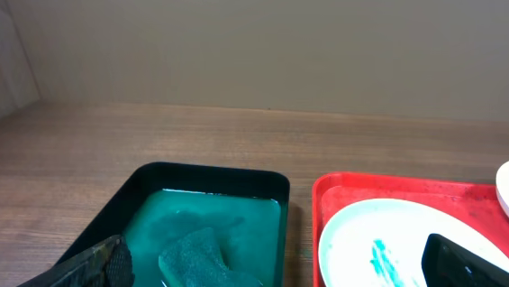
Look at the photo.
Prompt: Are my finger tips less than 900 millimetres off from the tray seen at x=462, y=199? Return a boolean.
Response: True

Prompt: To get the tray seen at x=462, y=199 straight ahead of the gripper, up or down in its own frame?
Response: Down.

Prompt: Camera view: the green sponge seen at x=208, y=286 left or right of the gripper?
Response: Left.

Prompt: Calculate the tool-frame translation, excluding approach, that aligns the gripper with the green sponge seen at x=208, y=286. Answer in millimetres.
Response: Left: 56 millimetres, then down: 133 millimetres.

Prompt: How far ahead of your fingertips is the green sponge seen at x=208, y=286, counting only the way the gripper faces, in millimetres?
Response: Approx. 91 millimetres.

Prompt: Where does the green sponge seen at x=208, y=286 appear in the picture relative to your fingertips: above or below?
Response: Below.

